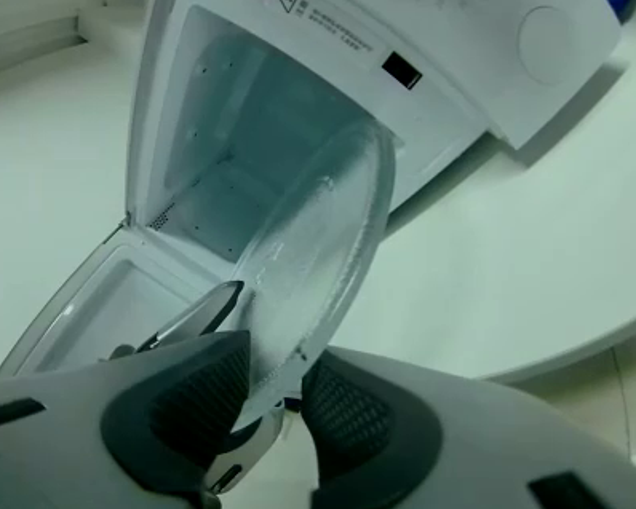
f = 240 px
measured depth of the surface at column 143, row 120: 6.5 inches
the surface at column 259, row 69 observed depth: 12.4 inches
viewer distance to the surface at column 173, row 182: 12.1 inches
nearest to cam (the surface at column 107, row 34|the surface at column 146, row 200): The surface at column 146, row 200
